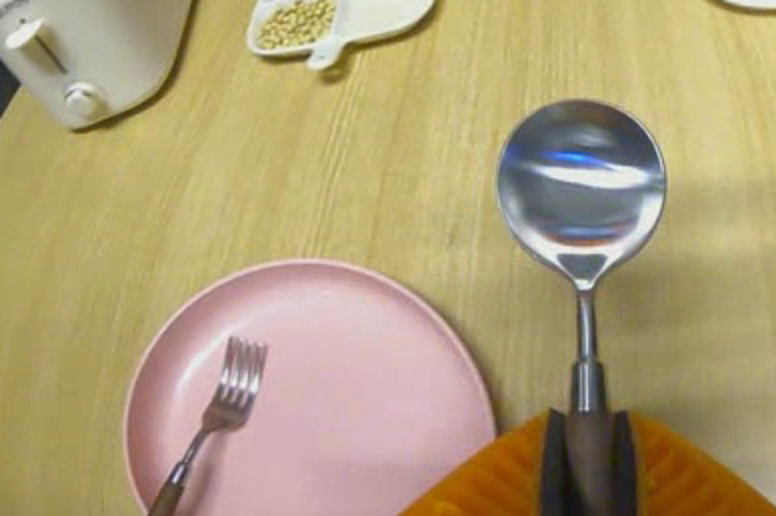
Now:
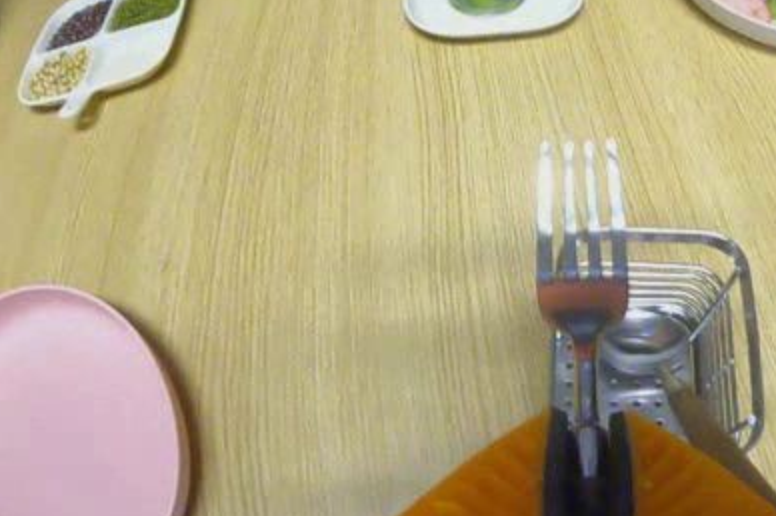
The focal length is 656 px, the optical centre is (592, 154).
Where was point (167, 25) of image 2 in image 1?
out of view
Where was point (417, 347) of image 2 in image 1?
[753, 330]
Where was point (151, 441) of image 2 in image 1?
[438, 431]
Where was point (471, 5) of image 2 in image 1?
out of view
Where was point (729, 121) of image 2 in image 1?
out of view
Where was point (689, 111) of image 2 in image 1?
out of view
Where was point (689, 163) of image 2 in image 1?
out of view
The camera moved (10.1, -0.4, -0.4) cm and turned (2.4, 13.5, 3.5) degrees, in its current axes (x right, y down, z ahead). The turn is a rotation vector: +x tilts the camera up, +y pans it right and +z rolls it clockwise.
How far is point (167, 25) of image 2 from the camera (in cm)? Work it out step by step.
Same point in image 1: out of view, so can't triangulate
Estimated depth ~ 45.1 cm
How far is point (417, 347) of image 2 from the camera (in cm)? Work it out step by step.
Same point in image 1: (753, 330)
Lens distortion: too large to triangulate
Estimated depth ~ 31.0 cm
